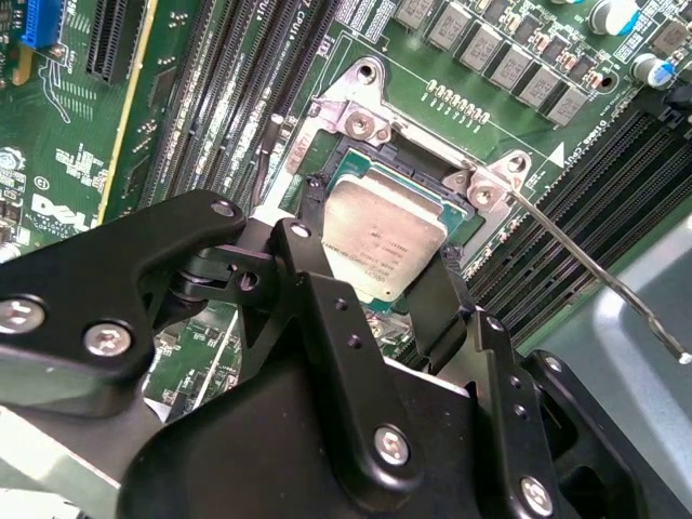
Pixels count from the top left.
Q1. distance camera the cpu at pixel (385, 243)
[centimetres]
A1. 14.6 centimetres

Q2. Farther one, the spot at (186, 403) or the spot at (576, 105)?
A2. The spot at (186, 403)

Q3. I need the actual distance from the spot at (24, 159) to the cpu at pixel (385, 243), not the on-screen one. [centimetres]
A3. 12.7 centimetres

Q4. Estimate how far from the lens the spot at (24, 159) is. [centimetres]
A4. 14.5 centimetres

